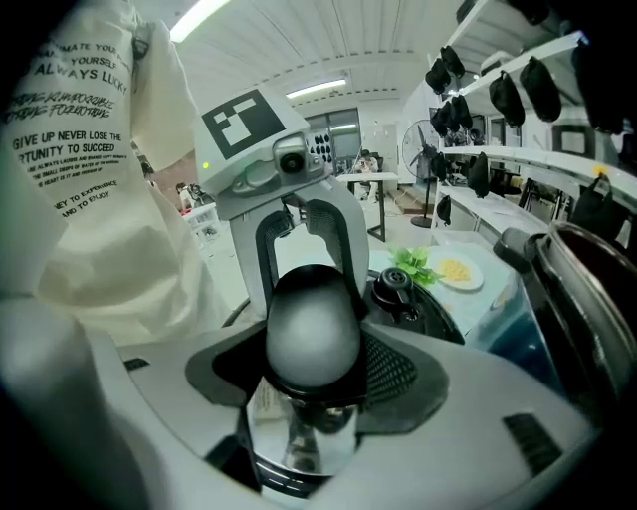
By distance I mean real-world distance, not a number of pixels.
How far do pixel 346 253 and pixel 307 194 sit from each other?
5.9 centimetres

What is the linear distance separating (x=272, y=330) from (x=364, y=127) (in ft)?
15.389

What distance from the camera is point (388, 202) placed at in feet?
10.057

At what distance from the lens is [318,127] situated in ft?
12.393

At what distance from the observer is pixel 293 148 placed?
92 mm

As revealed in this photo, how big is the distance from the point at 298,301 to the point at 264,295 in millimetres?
32

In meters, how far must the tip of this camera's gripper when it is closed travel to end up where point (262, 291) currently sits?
0.041

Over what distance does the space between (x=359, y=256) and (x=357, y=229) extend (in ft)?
0.073

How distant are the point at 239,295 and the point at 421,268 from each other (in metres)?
1.540

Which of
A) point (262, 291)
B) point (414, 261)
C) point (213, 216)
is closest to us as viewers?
point (262, 291)

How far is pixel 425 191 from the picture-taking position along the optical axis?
2.889 metres

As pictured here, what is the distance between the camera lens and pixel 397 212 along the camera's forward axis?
2502 millimetres

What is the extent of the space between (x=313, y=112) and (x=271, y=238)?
5279 mm

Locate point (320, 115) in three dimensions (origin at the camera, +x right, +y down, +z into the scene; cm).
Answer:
(15.8, -404.6, 355.6)

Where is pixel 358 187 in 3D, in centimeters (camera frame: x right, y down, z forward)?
(103.7, -153.8, 339.0)

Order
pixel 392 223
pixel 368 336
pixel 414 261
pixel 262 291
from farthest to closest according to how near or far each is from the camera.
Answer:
pixel 392 223, pixel 414 261, pixel 262 291, pixel 368 336

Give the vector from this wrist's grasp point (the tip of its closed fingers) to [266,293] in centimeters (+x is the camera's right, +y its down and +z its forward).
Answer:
(-3.1, -2.1, 0.3)

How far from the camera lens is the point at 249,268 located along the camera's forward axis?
11.2 cm

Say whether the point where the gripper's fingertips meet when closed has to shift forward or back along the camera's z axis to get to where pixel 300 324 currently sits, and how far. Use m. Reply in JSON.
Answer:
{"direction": "back", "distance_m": 0.025}

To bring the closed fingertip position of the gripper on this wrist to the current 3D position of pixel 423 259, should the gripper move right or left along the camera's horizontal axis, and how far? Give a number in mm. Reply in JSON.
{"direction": "right", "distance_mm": 214}

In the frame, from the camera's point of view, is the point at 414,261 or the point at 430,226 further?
the point at 430,226

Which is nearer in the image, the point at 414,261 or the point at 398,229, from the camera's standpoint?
the point at 414,261

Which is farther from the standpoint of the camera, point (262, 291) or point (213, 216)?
point (213, 216)

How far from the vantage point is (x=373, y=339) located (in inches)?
2.79

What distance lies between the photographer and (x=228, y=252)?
2.219 m

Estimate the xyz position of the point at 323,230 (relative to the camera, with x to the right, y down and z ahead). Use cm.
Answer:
(0.9, -2.4, 16.7)

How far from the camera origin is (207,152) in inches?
3.32
